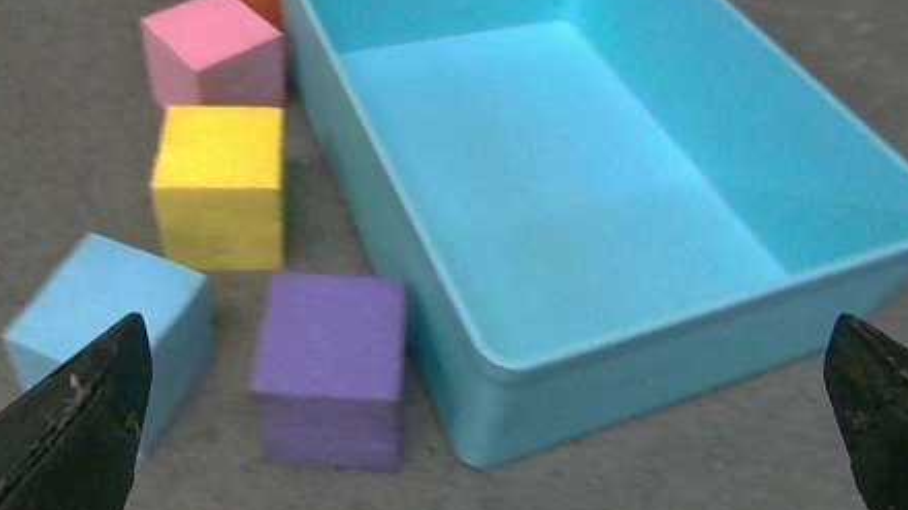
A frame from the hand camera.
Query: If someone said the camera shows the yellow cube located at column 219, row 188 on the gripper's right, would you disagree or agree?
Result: disagree
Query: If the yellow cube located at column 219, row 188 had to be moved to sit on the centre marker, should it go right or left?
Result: right
